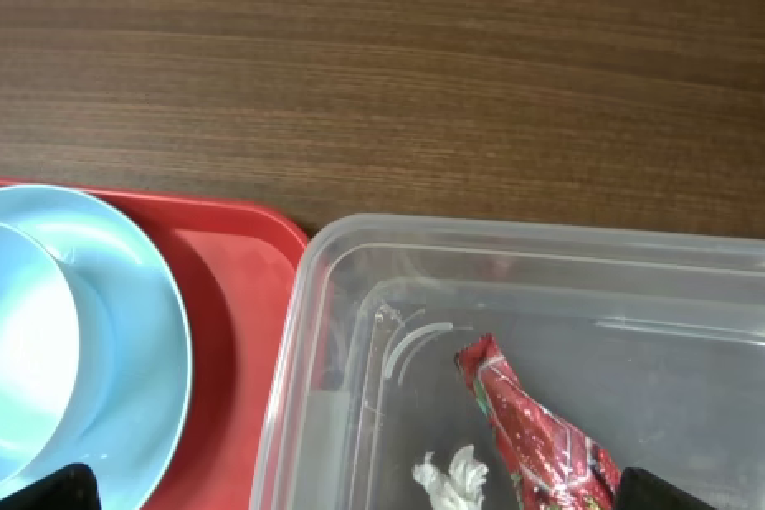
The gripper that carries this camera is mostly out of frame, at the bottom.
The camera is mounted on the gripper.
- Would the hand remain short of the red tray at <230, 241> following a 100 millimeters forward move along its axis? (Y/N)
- Y
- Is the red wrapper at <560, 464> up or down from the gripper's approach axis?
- down
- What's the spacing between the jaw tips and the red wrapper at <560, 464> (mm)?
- 149 millimeters
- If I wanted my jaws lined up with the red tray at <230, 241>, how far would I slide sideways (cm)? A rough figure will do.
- left: 6 centimeters
